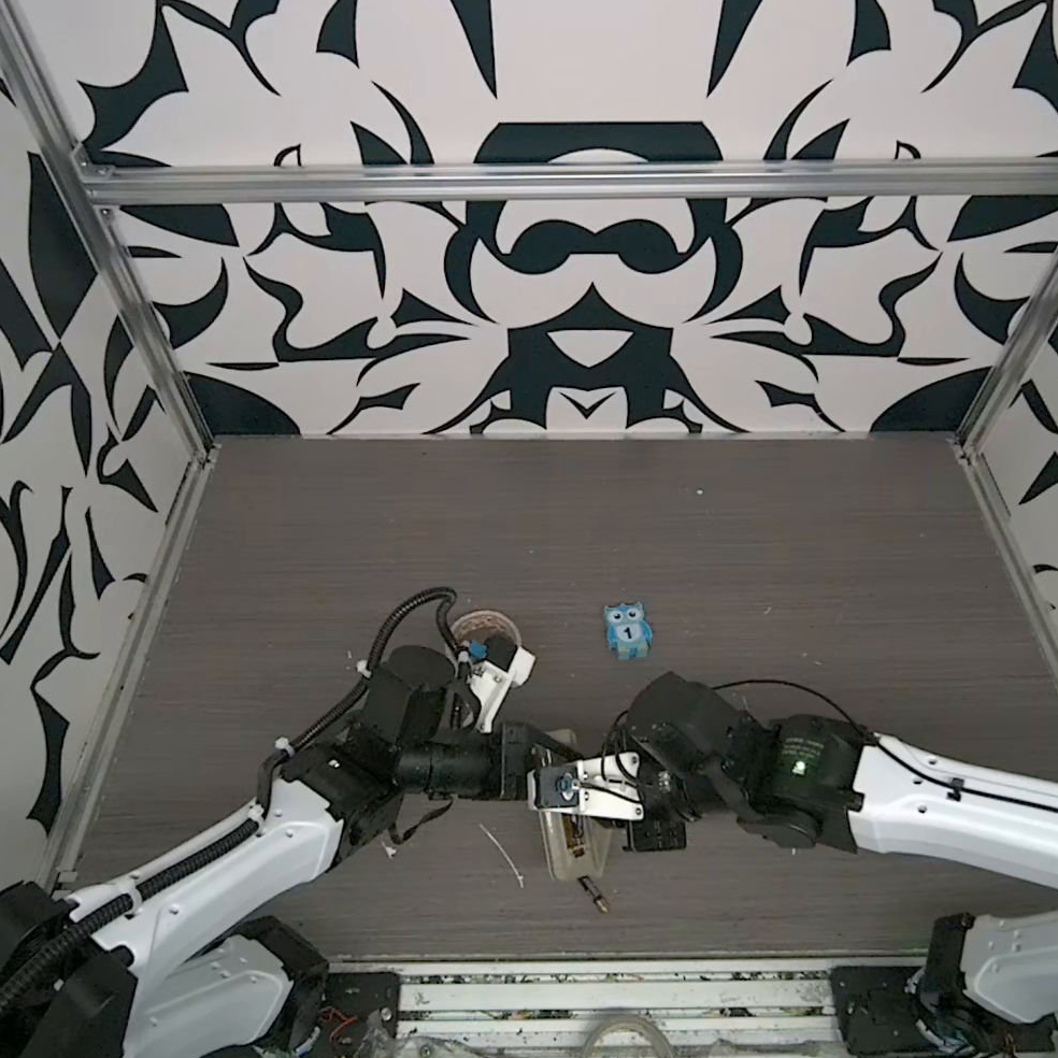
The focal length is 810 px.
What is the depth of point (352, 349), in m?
1.140
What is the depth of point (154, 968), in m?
0.465
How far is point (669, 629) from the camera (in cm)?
101.9
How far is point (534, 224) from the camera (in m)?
1.008
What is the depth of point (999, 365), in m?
1.164
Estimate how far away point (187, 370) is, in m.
1.178
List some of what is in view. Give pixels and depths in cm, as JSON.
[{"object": "blue owl toy block", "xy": [627, 627], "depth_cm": 100.4}]
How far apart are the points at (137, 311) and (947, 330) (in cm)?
109.8
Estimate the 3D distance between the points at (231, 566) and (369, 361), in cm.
34.3
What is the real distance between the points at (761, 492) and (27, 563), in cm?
93.4
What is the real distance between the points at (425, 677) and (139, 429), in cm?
69.3
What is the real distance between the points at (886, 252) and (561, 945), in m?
0.897
